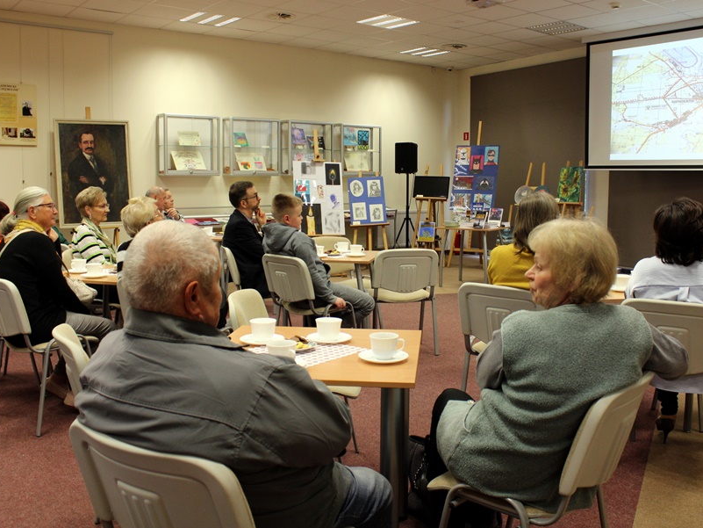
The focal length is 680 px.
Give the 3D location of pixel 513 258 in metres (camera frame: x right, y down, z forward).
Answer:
(0.86, -0.03, 3.60)

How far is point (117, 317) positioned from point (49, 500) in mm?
2561

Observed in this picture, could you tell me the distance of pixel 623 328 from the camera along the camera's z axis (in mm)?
1797

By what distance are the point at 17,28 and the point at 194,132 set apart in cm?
231

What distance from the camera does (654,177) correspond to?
30.0 feet

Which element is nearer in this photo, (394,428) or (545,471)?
(545,471)

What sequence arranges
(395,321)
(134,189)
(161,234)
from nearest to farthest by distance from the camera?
(161,234)
(395,321)
(134,189)

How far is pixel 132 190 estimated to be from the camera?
8505mm

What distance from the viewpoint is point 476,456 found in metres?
1.90

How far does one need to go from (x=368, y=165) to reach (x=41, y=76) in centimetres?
480

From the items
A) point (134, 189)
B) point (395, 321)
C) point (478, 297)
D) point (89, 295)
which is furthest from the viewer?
point (134, 189)

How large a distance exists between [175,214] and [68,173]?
82.1 inches

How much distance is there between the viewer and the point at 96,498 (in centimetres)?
162

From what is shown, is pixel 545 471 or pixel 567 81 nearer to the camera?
pixel 545 471

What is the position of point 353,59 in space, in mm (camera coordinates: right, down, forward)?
(27, -3163, 10508)

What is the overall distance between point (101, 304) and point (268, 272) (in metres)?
1.34

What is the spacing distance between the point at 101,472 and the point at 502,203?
10.4 m

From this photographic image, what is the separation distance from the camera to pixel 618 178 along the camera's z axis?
31.4 feet

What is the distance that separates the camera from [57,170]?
784 centimetres

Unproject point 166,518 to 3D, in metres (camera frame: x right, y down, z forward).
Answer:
(-0.39, 0.54, 1.44)

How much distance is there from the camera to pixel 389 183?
37.0 feet

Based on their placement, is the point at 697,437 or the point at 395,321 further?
the point at 395,321

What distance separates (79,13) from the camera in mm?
7737
